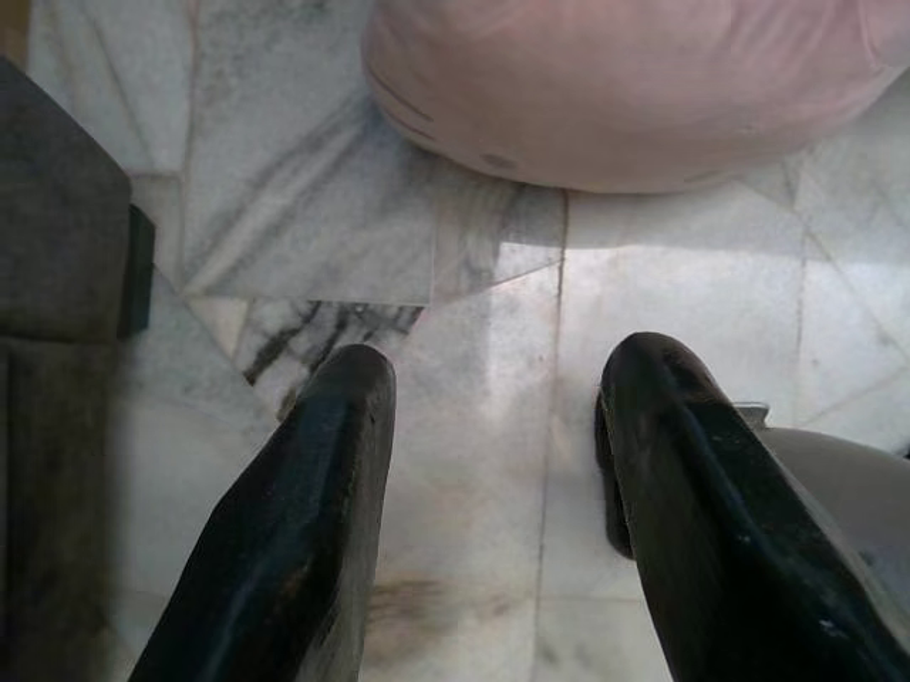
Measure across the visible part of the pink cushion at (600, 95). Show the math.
True size ~ 39.0 cm
Endpoints: (376, 95), (878, 95)
Size in the image = 878 - 376 = 502 px
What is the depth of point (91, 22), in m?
0.664
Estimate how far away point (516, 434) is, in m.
0.631
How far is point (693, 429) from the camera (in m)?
0.069
